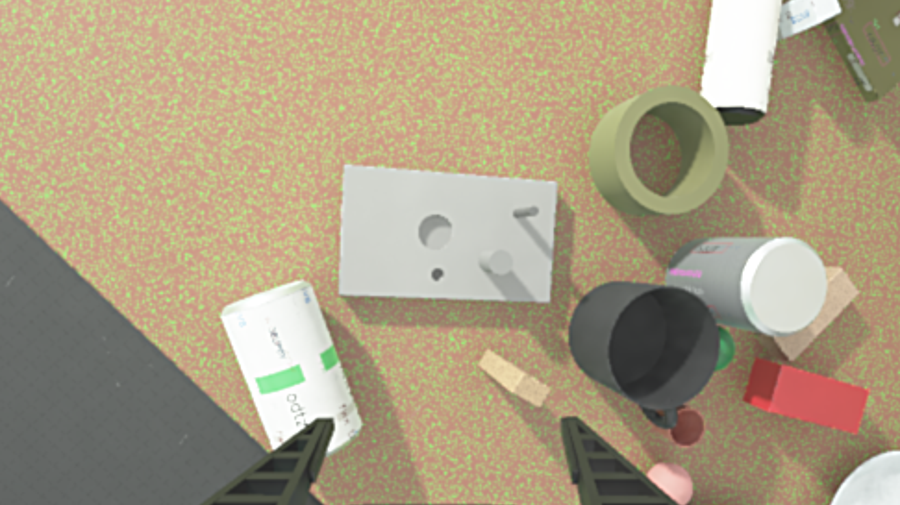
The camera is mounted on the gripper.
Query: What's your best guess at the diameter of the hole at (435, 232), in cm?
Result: 2.8
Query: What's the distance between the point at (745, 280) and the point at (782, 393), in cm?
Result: 16.0
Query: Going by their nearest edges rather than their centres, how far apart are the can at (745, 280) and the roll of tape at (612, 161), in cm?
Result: 3.5
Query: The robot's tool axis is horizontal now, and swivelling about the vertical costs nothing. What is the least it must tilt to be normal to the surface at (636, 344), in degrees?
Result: 90
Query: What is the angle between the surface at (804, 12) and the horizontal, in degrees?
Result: 89
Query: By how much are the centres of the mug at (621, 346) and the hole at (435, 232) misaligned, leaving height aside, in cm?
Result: 18.9
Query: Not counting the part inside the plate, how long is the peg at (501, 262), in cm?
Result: 3.3
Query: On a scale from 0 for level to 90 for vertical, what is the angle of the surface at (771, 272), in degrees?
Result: 0
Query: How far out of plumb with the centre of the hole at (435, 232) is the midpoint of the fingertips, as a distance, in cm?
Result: 8.0
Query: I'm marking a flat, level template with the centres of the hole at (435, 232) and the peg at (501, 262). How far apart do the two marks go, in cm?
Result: 5.0
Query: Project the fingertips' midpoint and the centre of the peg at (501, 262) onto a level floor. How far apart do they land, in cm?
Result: 10.2
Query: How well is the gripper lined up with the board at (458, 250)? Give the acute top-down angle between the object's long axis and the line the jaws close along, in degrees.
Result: 4
